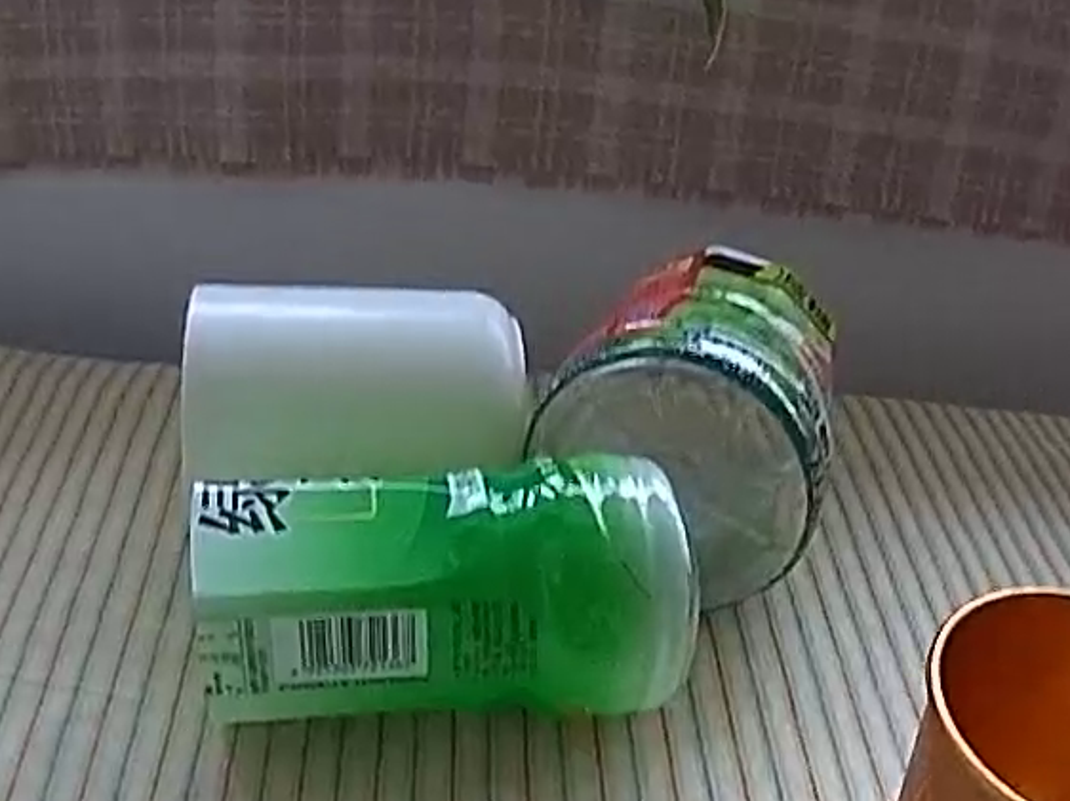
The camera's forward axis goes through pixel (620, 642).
1. Where would the green bottle be in the camera's coordinate system (x forward, y left, z up)? Give x, y, z in cm.
(26.3, 2.2, -0.1)
